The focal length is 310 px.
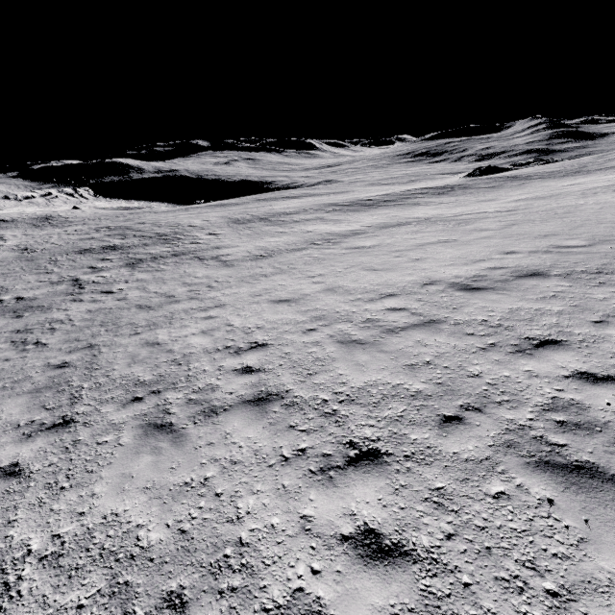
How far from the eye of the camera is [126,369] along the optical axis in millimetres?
7641

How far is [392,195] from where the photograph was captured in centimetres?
3862

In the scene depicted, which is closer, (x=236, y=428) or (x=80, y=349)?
(x=236, y=428)

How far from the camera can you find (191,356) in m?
7.64

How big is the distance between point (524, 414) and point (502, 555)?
6.59 feet

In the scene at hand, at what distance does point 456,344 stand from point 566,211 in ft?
51.8

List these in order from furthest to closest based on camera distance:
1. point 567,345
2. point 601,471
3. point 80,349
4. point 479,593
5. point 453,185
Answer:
point 453,185
point 80,349
point 567,345
point 601,471
point 479,593

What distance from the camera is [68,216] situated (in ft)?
233

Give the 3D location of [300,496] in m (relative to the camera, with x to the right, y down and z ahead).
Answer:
(-0.09, 2.24, 3.65)

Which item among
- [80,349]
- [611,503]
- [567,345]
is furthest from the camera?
[80,349]

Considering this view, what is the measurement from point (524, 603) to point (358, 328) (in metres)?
5.38

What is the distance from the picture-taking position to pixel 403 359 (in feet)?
19.3

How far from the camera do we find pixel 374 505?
339 centimetres

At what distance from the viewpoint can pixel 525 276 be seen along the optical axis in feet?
28.4

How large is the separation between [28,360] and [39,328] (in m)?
3.25

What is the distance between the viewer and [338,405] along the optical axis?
502cm

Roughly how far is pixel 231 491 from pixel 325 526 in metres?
1.30

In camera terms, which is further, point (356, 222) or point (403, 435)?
point (356, 222)

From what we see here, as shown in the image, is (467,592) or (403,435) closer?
(467,592)

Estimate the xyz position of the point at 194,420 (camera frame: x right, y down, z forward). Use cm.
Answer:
(-196, 196, 533)

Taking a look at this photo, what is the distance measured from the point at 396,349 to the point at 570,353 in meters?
2.84

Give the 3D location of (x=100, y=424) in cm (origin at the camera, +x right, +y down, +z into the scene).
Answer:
(-386, 218, 574)

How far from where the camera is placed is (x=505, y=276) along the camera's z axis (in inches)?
351
